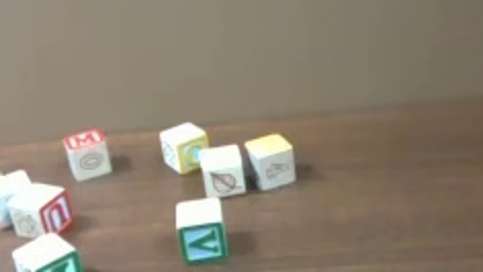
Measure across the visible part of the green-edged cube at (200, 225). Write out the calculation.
Actual size ≈ 4.1 cm
Edges: (196, 201), (206, 262)
Apparent size = √((206 − 196)² + (262 − 201)²) = 62 px
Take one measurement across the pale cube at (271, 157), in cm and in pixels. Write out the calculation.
Actual size ≈ 3.8 cm
Edges: (265, 138), (280, 184)
Apparent size = √((280 − 265)² + (184 − 138)²) = 48 px
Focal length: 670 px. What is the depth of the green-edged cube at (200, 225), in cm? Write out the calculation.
Distance from the camera = focal length × actual size / apparent size = 670 × 4.1 / 62 = 44.3 cm
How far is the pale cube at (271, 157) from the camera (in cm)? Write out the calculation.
Distance from the camera = focal length × actual size / apparent size = 670 × 3.8 / 48 = 53.0 cm
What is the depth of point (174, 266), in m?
0.439
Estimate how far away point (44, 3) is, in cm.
59.1
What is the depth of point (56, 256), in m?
0.409
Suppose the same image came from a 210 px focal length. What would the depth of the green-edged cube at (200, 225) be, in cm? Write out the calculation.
Distance from the camera = focal length × actual size / apparent size = 210 × 4.1 / 62 = 13.9 cm
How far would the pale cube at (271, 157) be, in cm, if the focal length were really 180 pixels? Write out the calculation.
Distance from the camera = focal length × actual size / apparent size = 180 × 3.8 / 48 = 14.2 cm
